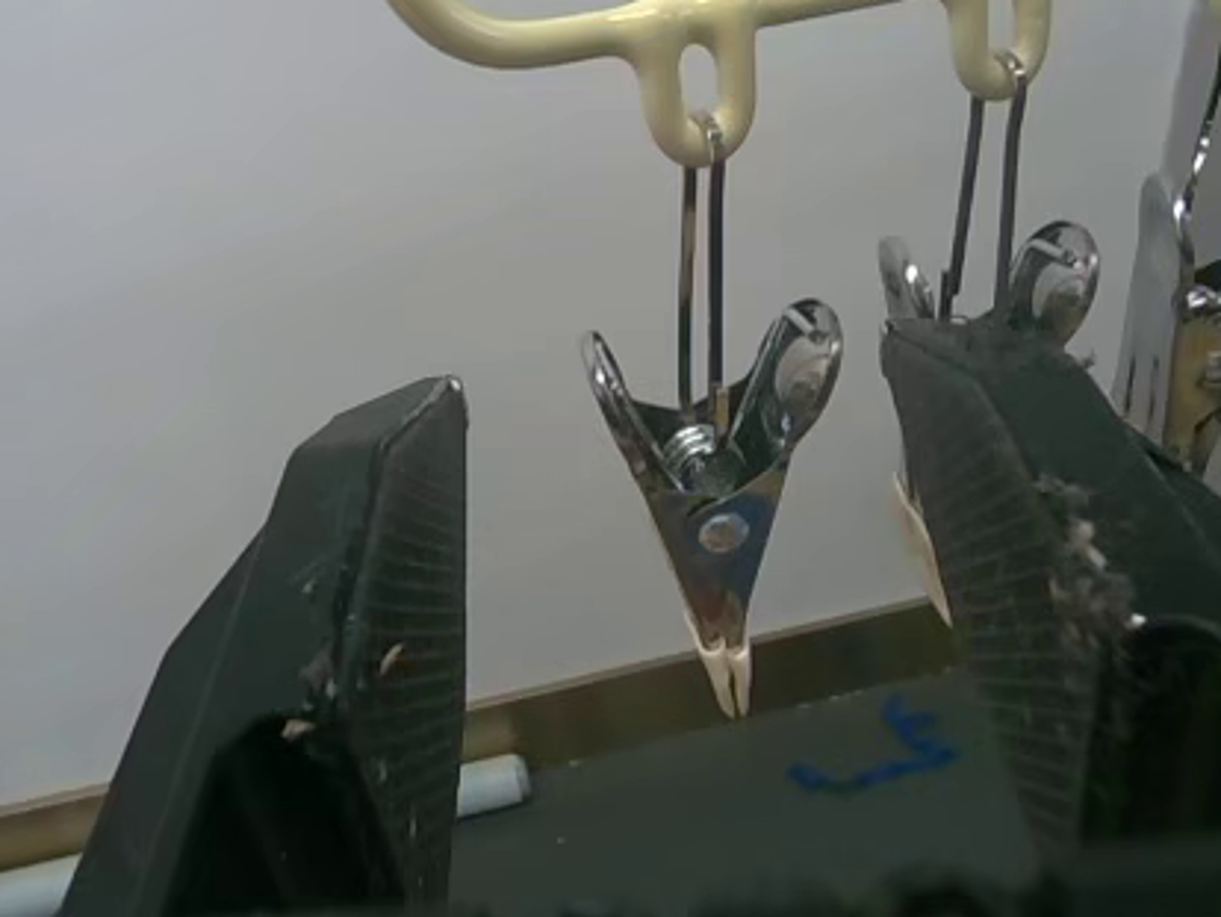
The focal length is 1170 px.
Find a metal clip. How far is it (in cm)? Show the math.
Location: (706, 461)
Edges: (635, 473), (827, 397)
Size in the image = sqrt((827 - 635)**2 + (473 - 397)**2) = 206 px
Physical size ~ 3.2 cm
Depth = focal length * physical size / size in the image = 1170 * 3.2 / 206 = 18.2 cm
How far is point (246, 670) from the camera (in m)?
0.067
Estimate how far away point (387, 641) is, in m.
0.073
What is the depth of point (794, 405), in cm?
17.7
